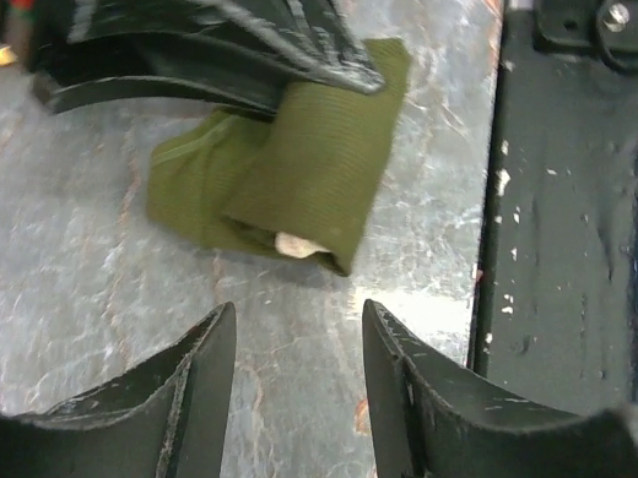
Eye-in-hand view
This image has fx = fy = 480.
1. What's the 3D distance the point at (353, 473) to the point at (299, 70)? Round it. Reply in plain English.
roughly 16 cm
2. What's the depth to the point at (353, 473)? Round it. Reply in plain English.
The camera is 19 cm from the point at (353, 473).
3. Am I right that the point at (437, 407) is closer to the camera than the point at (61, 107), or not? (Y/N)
Y
